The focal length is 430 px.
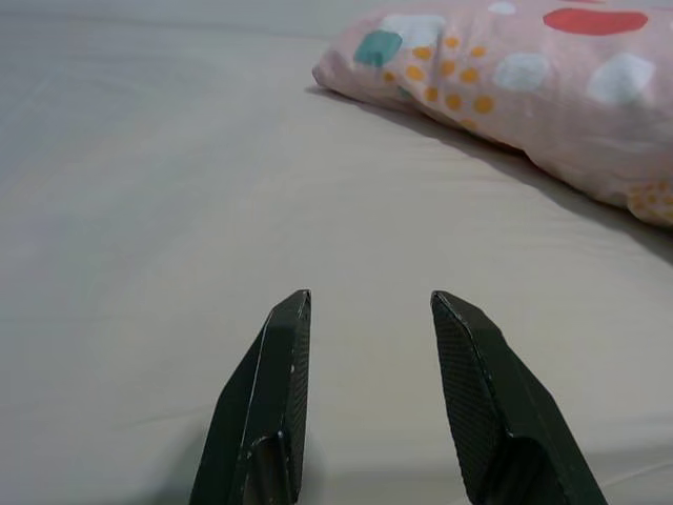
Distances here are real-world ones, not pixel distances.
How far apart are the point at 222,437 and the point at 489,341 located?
52 mm

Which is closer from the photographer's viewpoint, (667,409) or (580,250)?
(667,409)

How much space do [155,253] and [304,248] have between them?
97 millimetres

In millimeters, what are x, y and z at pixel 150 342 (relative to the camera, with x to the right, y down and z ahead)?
(-97, 51, 225)

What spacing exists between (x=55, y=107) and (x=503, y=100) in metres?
0.452

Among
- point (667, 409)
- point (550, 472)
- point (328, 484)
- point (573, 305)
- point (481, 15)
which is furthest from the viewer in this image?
point (481, 15)

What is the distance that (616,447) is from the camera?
21.5 centimetres

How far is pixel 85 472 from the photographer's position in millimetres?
180

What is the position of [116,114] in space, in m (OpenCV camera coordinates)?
(-0.227, -0.138, 0.443)

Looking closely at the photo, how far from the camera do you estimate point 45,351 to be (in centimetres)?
21.8

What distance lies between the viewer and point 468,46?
1.279ft

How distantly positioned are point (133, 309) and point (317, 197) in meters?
0.158

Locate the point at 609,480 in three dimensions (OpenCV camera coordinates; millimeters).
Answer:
(137, 116, 211)

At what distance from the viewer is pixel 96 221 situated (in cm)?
29.8

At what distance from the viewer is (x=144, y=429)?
193 millimetres

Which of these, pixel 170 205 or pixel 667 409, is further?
pixel 170 205

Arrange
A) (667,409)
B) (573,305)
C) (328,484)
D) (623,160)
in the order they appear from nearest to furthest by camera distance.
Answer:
(328,484)
(667,409)
(573,305)
(623,160)

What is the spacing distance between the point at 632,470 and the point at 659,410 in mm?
38

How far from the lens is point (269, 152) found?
1.279ft

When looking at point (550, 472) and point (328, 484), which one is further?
point (328, 484)

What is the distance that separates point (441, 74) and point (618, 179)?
178mm

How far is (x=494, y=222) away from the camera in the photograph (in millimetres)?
334

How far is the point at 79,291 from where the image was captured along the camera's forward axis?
248mm
